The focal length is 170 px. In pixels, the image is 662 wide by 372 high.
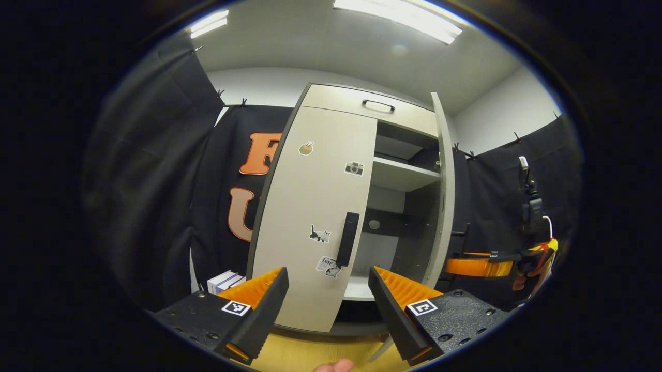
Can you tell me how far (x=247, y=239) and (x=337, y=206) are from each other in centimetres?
68.3

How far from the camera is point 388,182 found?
627mm

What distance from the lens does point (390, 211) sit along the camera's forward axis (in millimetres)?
724

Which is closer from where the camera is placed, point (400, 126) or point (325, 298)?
point (325, 298)

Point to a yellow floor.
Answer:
(304, 354)

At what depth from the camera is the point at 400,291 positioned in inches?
3.59

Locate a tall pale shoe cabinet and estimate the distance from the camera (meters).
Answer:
(315, 206), 0.411 meters

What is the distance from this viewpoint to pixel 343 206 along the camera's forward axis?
413 millimetres

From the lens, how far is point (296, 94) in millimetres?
1609

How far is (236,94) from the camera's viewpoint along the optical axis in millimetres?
1598

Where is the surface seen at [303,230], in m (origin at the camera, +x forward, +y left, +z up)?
(0.397, 0.066, -0.118)

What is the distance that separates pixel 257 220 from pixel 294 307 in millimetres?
309

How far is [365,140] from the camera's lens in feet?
1.51

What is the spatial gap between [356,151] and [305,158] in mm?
145

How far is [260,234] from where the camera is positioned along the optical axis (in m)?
0.39

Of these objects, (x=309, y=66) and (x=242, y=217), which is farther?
(x=309, y=66)

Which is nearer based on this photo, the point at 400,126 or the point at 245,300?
the point at 245,300

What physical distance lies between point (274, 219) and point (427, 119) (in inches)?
25.68

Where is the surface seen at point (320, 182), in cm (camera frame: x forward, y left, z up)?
(42.6, 2.3, 1.9)
